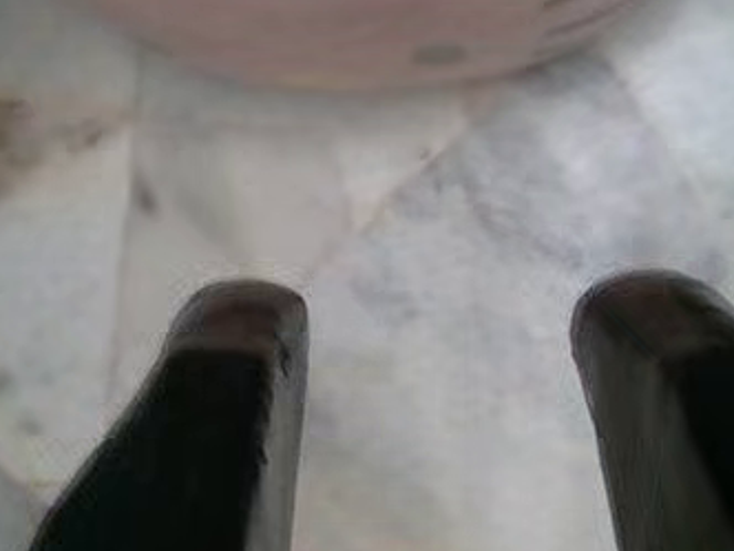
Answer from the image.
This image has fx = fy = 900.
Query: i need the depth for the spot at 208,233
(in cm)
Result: 73.0 cm
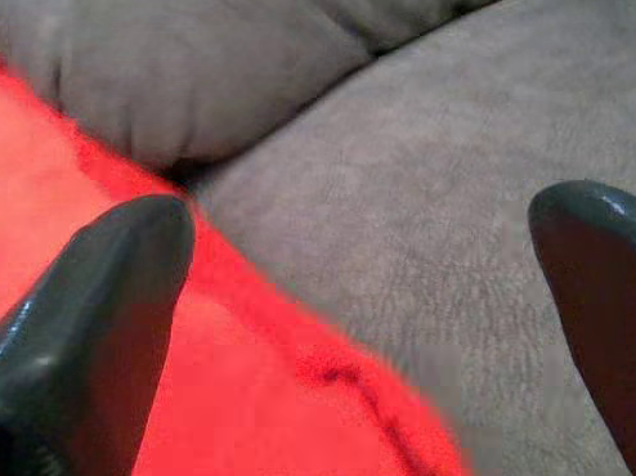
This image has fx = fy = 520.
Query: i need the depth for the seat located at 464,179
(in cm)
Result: 21.1 cm
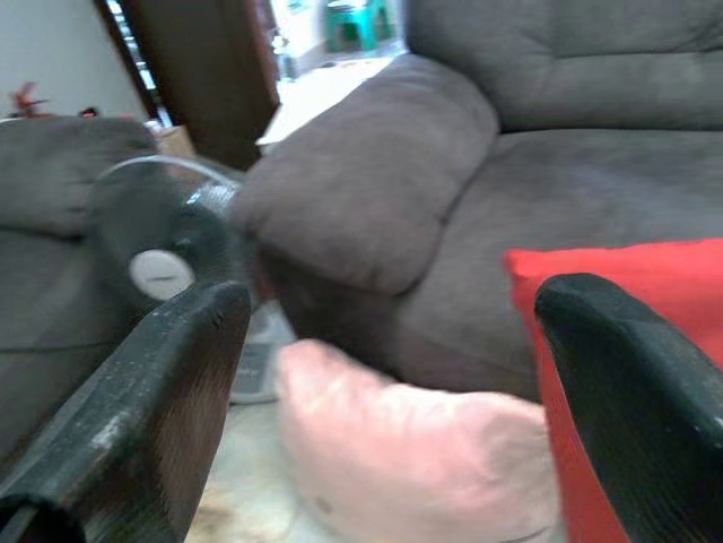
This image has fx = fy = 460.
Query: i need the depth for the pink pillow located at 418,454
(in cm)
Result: 57.2 cm
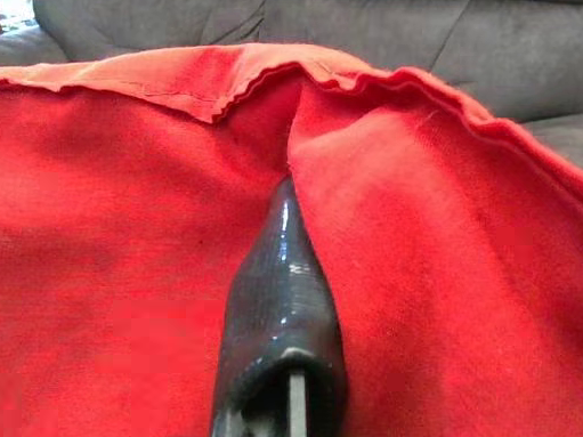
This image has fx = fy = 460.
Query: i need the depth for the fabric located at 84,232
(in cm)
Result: 9.7 cm
